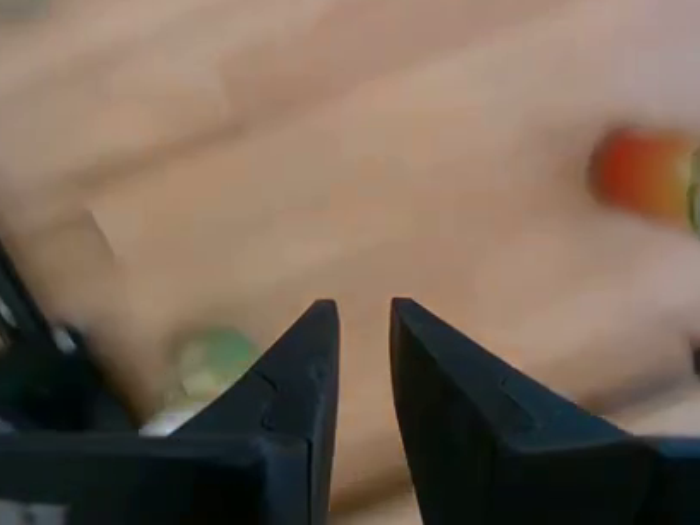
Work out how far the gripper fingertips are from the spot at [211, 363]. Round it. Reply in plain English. 26 centimetres from the fingertips.
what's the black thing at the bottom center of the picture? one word gripper
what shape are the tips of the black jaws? they taper to narrow, blunt tips.
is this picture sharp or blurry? pretty blurry
